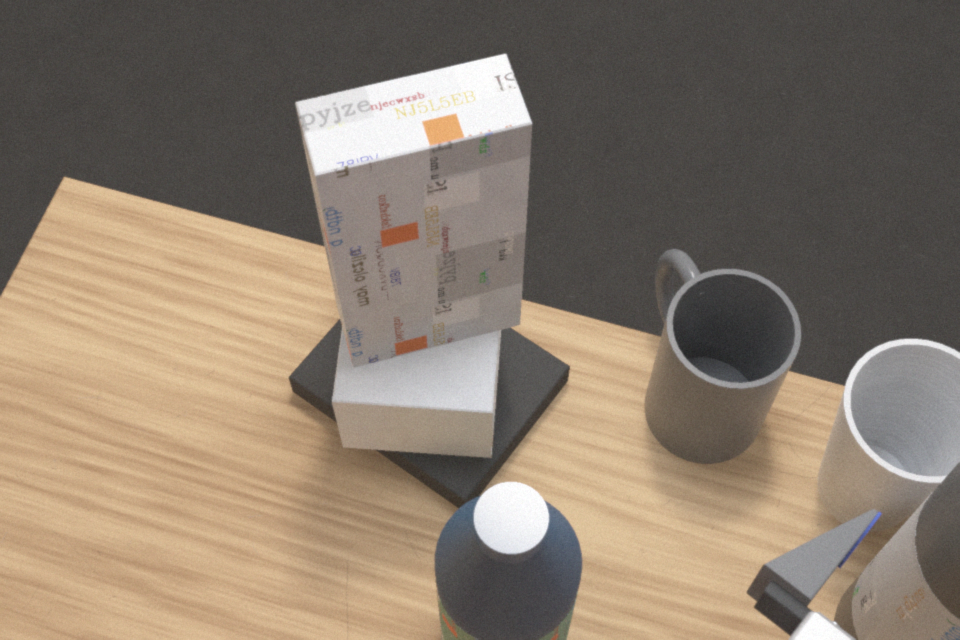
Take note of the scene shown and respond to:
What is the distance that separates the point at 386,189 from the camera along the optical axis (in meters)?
0.550

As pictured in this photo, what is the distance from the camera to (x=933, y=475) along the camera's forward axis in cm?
71.3

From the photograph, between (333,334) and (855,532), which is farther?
(333,334)

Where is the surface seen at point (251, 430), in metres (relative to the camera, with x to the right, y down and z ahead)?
(-0.130, 0.063, 0.764)

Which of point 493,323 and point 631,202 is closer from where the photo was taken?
point 493,323

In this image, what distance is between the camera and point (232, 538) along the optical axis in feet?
2.410

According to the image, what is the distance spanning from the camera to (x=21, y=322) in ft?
2.609

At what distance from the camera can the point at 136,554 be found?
73.0cm

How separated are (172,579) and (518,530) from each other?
269mm

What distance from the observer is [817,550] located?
499 mm

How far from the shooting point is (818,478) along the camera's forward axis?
29.33 inches

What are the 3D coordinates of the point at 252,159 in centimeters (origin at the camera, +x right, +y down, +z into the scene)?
(-33.6, -23.7, 197.6)

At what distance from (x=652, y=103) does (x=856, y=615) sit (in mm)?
1438

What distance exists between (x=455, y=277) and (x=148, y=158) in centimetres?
144.3

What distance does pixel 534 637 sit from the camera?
58.7cm

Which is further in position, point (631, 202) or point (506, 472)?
point (631, 202)
